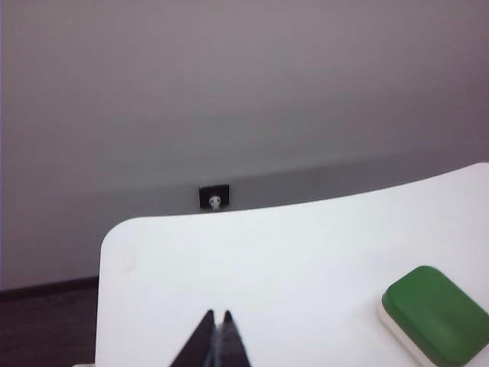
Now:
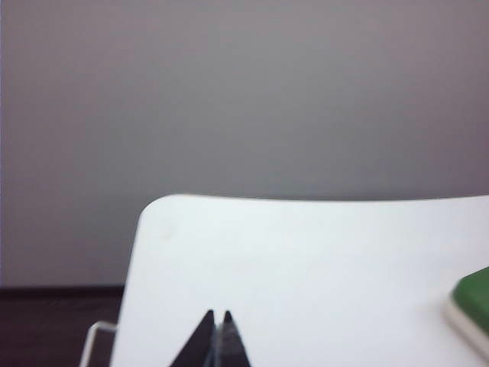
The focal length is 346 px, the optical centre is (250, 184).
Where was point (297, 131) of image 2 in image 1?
[249, 119]
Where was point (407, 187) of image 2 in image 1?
[358, 158]
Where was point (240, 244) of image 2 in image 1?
[199, 266]
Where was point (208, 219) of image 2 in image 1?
[168, 242]
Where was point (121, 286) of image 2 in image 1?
hidden
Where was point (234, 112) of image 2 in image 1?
[184, 107]
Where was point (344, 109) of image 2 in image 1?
[292, 95]
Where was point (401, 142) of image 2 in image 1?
[349, 119]
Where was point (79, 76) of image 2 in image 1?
[13, 88]
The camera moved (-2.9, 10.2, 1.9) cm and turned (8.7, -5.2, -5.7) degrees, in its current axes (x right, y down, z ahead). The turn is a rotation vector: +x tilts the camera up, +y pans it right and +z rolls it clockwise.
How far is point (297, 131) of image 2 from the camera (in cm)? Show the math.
In image 1: (249, 119)
Lens distortion: small
Corrected for the turn = (249, 119) rotated by (-8.7, 5.2, 5.7) degrees = (284, 174)
Disparity in y = 174 - 131 = 43 px
Pixels from centre = 174 - 184 = -10 px
Depth = (focal length * move down - pixels from centre * move ahead) / disparity = (346 * 10.2 - (-10) * 1.9) / 43 = (3529.2 - (-19)) / 43 = 3548.2 / 43 = 82.5 cm
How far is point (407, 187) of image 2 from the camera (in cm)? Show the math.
In image 1: (358, 158)
Lens distortion: small
Corrected for the turn = (358, 158) rotated by (-8.7, 5.2, 5.7) degrees = (393, 223)
Disparity in y = 223 - 187 = 36 px
Pixels from centre = 223 - 184 = 39 px
Depth = (focal length * move down - pixels from centre * move ahead) / disparity = (346 * 10.2 - 39 * 1.9) / 36 = (3529.2 - 74.1) / 36 = 3455.1 / 36 = 96.0 cm
